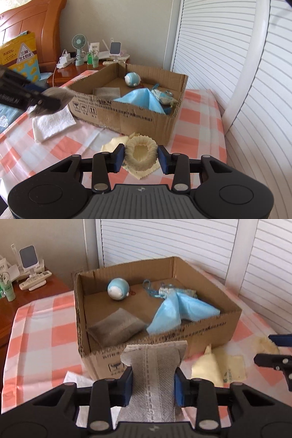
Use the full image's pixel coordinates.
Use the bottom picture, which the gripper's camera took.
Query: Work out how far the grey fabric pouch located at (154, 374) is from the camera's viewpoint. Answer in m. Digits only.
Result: 0.133
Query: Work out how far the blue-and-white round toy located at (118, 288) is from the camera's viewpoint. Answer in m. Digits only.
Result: 0.368
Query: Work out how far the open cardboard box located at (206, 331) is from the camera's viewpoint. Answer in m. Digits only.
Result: 0.268
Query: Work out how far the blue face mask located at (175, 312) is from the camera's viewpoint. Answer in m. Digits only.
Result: 0.302
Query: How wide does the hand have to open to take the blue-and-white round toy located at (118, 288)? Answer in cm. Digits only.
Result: 4.6
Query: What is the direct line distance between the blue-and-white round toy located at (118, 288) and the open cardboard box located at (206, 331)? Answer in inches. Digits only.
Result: 7.8
